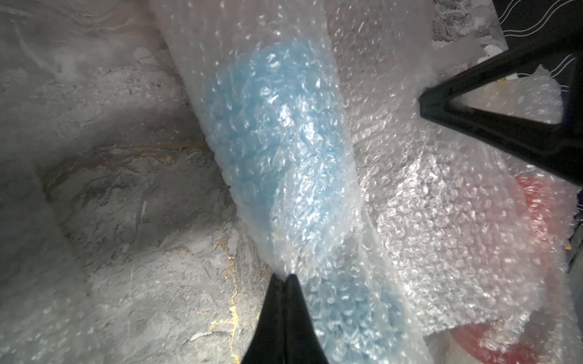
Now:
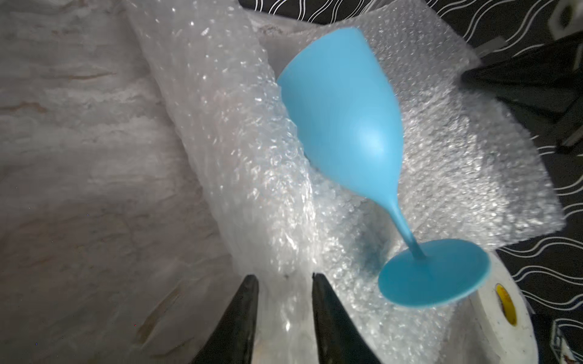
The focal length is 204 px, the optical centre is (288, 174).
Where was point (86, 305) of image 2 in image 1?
out of view
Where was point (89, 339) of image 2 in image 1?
out of view
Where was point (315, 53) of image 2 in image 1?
out of view
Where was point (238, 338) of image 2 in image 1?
on the gripper
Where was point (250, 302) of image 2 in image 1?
on the gripper
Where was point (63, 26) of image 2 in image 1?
out of view
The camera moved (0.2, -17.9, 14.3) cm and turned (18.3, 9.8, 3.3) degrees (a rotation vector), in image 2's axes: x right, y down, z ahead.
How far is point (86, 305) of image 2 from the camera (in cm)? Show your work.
Match in image 1: out of view, so can't triangulate
Estimated depth ~ 8.5 cm
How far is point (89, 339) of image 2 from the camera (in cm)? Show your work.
Match in image 1: out of view, so can't triangulate
Estimated depth ~ 8.2 cm
